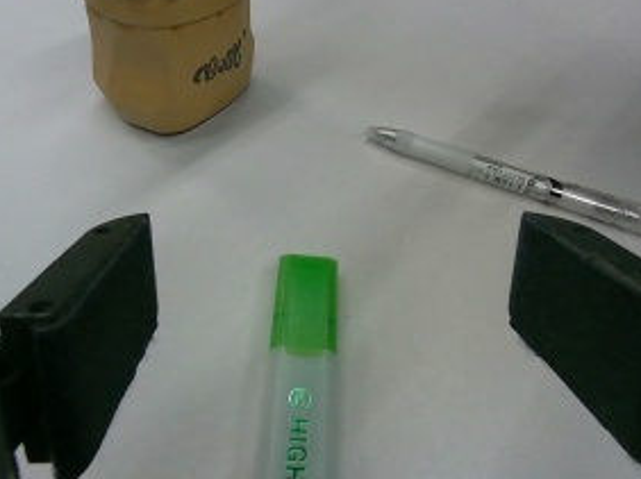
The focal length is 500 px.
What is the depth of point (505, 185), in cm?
23.8
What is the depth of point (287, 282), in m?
0.190
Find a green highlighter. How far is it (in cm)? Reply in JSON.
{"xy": [303, 366], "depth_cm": 16.9}
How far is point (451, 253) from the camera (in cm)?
21.8
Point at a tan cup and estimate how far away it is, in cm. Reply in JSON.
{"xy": [169, 37], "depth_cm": 21.2}
